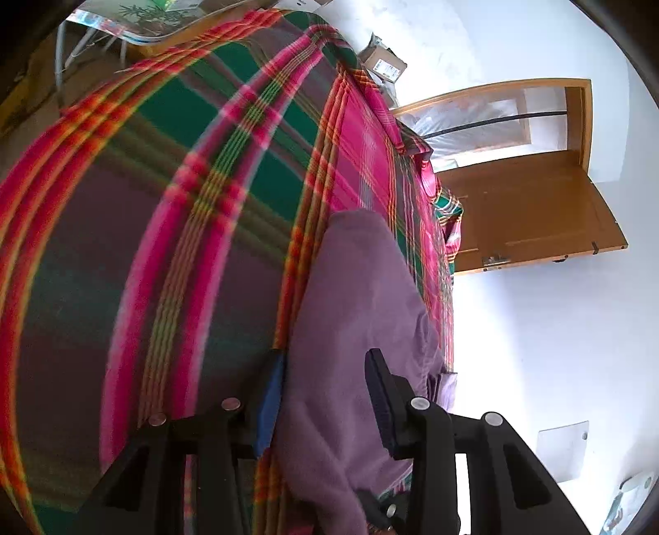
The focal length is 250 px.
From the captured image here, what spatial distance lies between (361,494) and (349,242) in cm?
15.6

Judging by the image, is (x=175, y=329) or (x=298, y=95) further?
(x=298, y=95)

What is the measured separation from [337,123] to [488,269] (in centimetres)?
140.4

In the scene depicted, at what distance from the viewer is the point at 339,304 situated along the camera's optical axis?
0.444 ft

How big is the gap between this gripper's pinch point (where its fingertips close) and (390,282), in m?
0.071

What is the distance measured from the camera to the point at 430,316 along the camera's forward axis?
392 millimetres

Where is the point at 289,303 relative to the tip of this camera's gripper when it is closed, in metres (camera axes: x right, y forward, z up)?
(-0.021, 0.007, 0.026)

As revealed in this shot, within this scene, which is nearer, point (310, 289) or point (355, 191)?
point (310, 289)

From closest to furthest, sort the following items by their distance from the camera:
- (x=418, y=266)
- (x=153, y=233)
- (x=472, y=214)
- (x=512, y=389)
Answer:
(x=153, y=233)
(x=418, y=266)
(x=512, y=389)
(x=472, y=214)

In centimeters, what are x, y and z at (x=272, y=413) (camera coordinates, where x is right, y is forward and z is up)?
(-2.1, 8.9, -4.9)

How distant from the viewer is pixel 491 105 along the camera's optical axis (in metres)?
1.124

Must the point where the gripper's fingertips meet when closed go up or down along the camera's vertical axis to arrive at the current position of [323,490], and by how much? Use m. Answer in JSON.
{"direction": "down", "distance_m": 0.062}

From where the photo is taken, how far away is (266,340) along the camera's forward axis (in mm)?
120

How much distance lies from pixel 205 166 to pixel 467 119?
2.002m

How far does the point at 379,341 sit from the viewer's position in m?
0.166

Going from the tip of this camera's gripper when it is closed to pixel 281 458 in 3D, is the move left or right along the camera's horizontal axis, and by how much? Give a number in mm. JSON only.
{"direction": "left", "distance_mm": 22}

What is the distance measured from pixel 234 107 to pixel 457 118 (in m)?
1.928

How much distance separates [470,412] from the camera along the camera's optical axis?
1274 millimetres

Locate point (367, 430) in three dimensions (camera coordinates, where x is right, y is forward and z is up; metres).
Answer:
(0.028, 0.153, -0.099)

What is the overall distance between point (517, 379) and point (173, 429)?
5.648 feet

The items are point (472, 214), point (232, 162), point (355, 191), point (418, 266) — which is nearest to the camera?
point (232, 162)

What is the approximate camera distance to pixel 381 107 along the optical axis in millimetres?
340

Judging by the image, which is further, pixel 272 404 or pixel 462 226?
pixel 462 226

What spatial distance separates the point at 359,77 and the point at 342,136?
0.181m

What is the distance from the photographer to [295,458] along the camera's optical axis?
101 millimetres

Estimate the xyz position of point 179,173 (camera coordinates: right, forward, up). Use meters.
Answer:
(-0.064, 0.088, 0.050)

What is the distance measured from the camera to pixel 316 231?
165 millimetres
